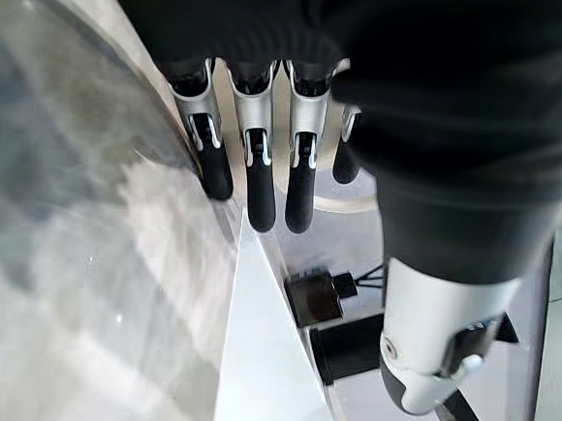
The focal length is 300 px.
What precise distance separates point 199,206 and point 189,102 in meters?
0.04

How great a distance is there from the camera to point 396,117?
0.06 m

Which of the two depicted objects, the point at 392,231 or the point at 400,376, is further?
the point at 400,376

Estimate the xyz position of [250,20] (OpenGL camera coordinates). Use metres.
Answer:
(-0.006, 0.036, -0.061)

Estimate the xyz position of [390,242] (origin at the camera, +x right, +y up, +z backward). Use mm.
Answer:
(27, -8, -73)

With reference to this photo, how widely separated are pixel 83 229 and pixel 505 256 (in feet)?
0.30

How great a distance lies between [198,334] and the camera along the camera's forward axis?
10.3cm

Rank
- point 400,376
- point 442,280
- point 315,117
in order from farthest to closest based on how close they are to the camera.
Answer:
1. point 315,117
2. point 400,376
3. point 442,280

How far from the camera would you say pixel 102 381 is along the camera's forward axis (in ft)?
0.20

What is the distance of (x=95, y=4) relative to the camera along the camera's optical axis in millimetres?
105

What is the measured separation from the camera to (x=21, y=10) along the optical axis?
7.2cm

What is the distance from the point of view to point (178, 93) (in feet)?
0.37

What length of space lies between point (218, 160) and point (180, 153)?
0.02 m

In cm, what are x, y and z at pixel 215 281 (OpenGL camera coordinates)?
(-2.8, -3.0, -12.9)

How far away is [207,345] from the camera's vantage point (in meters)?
0.11

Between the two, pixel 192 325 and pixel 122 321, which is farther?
pixel 192 325

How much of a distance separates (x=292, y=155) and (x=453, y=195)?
0.313ft

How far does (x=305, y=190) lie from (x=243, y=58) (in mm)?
85

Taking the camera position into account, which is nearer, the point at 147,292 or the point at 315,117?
the point at 147,292

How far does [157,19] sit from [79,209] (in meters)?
0.04

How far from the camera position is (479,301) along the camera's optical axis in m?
0.07

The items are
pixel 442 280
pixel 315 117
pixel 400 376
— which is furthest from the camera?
pixel 315 117

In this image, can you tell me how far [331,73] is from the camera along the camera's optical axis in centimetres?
9.4
